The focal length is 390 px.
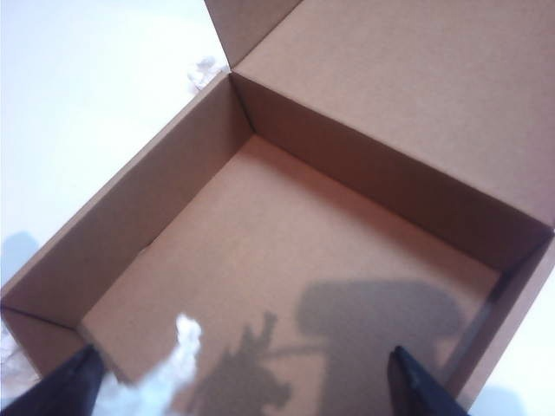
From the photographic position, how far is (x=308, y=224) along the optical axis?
25.2cm

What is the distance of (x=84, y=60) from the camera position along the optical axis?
387mm

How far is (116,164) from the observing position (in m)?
0.315

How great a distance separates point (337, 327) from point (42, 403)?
0.165 meters

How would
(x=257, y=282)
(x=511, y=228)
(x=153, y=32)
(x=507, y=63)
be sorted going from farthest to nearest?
(x=153, y=32), (x=257, y=282), (x=507, y=63), (x=511, y=228)

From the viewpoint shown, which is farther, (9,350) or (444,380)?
(9,350)

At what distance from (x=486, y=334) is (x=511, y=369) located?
42mm

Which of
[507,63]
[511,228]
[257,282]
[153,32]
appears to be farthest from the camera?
[153,32]

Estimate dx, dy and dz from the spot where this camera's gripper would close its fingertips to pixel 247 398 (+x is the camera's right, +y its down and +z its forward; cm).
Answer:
(-1.0, 6.6, 11.7)

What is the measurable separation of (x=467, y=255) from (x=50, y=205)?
0.300 metres

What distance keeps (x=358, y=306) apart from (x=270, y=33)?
7.00 inches

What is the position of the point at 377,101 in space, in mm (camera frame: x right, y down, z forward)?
(51, -56, 211)

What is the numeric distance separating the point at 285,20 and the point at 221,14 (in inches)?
1.93

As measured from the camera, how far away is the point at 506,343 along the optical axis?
0.148 meters

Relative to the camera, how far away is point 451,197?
0.193m

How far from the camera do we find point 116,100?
34.9cm

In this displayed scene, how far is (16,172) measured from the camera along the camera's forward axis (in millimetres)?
337

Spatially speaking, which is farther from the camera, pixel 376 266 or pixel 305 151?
pixel 305 151

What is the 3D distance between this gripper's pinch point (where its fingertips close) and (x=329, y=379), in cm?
12.9

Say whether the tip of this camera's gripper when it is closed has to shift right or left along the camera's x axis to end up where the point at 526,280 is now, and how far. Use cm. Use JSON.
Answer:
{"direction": "right", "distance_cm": 10.9}

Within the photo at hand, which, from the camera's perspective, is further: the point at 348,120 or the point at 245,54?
the point at 245,54

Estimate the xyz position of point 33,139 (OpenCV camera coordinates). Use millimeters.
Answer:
(-221, -59, 351)

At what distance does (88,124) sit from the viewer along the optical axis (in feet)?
1.127

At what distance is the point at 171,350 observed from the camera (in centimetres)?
23.4

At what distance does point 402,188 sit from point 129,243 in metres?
0.174

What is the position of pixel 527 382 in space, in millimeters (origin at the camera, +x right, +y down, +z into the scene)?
(118, 85, 191)

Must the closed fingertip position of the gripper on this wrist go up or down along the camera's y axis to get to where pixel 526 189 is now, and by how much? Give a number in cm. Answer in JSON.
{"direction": "up", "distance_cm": 4.5}
